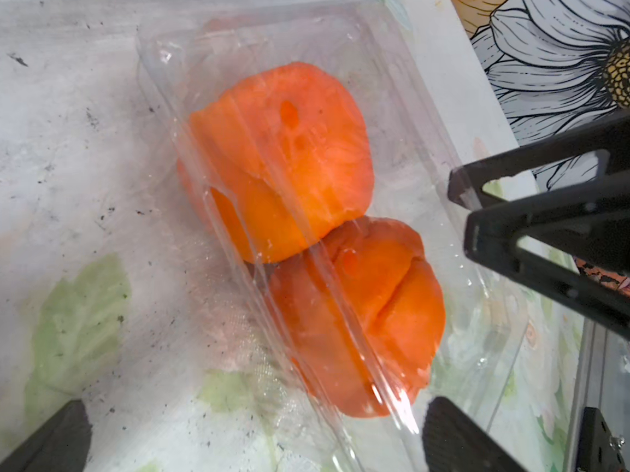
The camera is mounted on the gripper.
**Question:** To grasp the orange fruit seen at (282,134), what opening width is needed?
**Answer:** 72 mm

**Question:** Tell me the distance between the camera and the orange fruit seen at (282,134).
**Answer:** 139 mm

